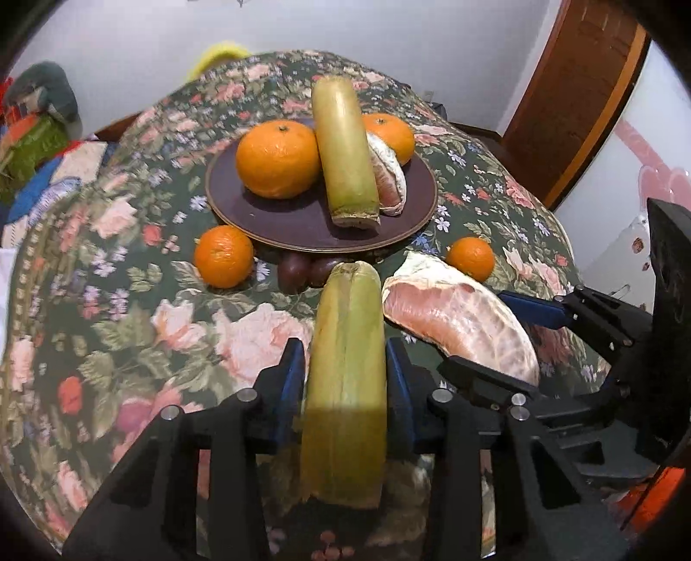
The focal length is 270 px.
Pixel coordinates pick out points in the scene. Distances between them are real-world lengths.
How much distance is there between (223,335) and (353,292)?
2.97 inches

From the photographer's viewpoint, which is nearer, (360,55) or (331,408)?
(331,408)

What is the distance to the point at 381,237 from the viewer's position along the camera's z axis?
171mm

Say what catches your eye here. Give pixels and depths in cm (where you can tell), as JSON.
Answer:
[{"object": "small pomelo wedge", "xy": [391, 177], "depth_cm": 18.1}, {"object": "wooden door", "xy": [575, 95]}, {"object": "dark plate", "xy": [277, 216], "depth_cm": 18.3}]

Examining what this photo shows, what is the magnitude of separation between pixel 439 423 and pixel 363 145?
159mm

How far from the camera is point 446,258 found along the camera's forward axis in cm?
17.0

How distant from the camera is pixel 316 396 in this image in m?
0.095

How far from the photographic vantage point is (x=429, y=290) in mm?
147

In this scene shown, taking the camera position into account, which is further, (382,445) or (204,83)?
(204,83)

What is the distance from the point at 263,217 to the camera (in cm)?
17.9

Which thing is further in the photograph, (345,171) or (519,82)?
(519,82)

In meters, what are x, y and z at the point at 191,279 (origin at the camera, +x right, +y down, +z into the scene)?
(-0.097, 0.001, 0.147)

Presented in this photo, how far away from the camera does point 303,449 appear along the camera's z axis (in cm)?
8.5

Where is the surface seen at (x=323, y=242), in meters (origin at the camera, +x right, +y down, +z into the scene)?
(-0.014, -0.022, 0.163)

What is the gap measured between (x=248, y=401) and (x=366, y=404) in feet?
0.142

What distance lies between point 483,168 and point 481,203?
0.309 ft

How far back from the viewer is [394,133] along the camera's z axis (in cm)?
19.8

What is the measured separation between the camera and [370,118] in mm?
201
